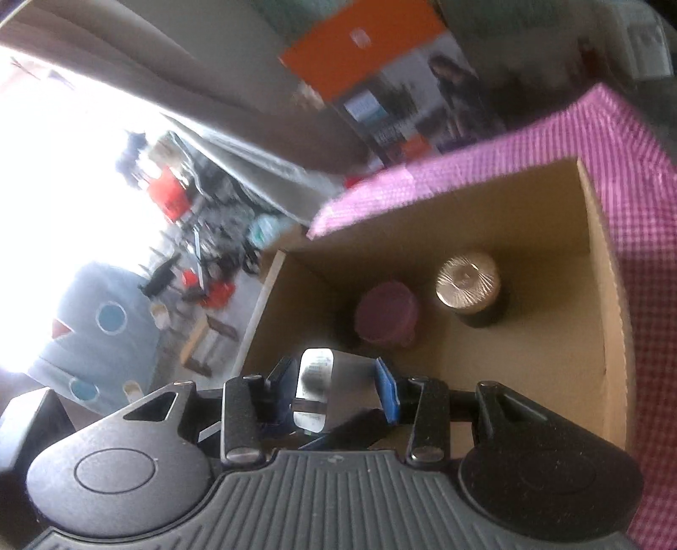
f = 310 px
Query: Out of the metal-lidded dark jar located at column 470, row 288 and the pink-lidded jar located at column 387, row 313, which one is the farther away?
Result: the pink-lidded jar
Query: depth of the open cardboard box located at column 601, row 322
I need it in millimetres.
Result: around 180 millimeters
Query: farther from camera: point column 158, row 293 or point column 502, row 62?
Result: point column 158, row 293
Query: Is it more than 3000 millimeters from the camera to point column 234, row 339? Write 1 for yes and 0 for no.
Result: 0
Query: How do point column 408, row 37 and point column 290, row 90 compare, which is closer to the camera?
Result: point column 408, row 37
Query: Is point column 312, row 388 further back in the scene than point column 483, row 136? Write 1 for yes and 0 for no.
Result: 0
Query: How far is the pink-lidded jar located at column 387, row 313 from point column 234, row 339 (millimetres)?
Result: around 1369 millimeters
